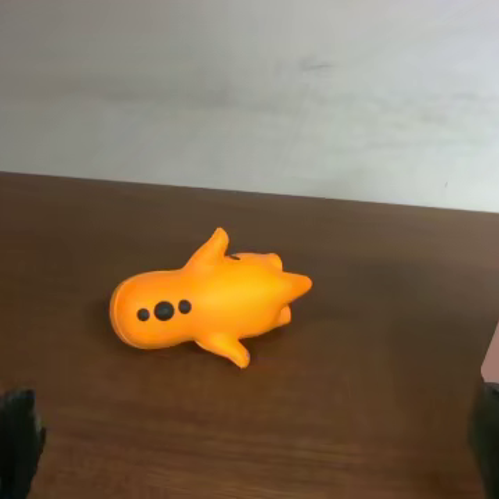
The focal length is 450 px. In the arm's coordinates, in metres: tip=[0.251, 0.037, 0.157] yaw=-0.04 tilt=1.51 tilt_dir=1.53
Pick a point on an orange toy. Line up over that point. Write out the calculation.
Orange toy: pixel (213, 303)
Spot straight below the gripper: below the picture
Error right in the picture ≈ -0.029 m
Error up in the picture ≈ 0.196 m
Picture right, in the arm's axes = (cos(yaw), sin(yaw)) = (cos(-0.04), sin(-0.04)) = (0.999, -0.040)
Picture up, in the arm's axes = (-sin(yaw), cos(yaw)) = (0.040, 0.999)
Move = error right × picture right + error up × picture up = -0.029 × (0.999, -0.040) + 0.196 × (0.040, 0.999) = (-0.021, 0.197) m
Target = tip + move = (0.251, 0.037) + (-0.021, 0.197) = (0.230, 0.234) m
Distance to move = √((-0.021)² + 0.197²) = 0.198 m
Lined up to begin with (within 0.02 m)? 0.198 ≥ 0.02, so no
